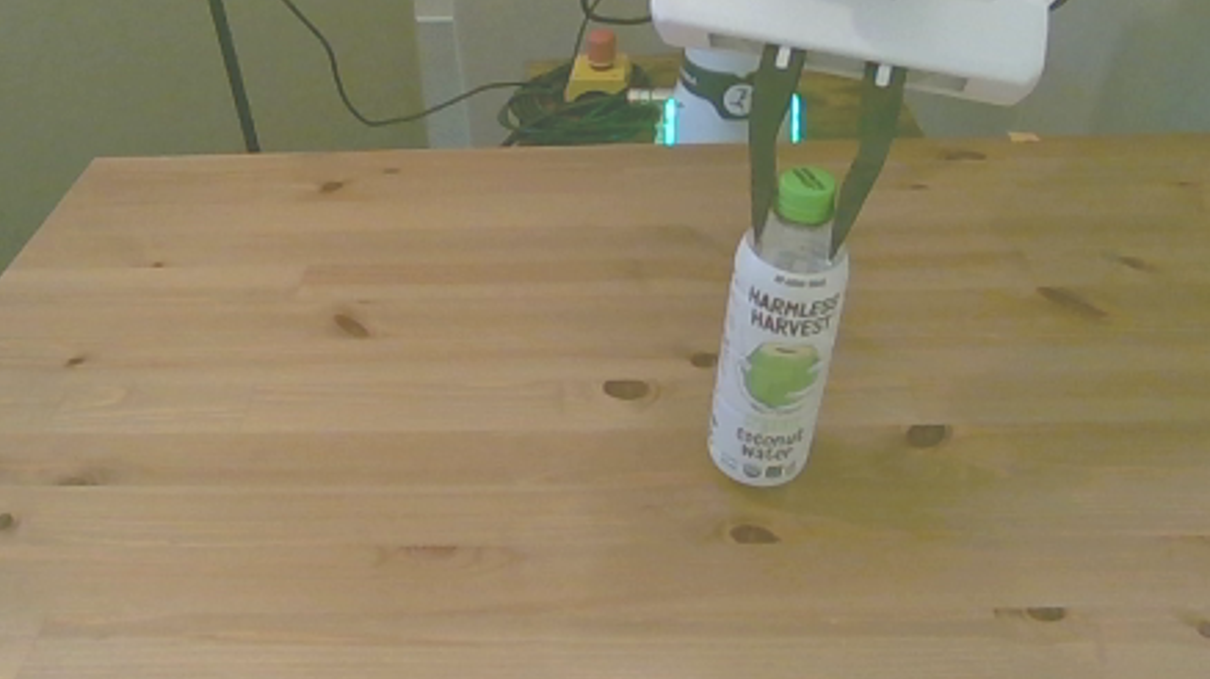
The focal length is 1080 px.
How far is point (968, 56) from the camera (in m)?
0.53
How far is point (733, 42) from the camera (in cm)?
58.9
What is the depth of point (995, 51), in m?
0.53
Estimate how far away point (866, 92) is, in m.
0.55
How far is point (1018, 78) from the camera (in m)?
0.53
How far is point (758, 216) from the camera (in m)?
0.54
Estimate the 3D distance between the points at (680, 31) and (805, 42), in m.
0.07
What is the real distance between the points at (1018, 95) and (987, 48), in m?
0.03
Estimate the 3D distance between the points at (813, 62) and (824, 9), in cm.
3.4
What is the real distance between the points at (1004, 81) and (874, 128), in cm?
6.6
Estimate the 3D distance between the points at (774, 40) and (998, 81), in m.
0.11
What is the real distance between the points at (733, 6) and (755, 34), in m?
0.02
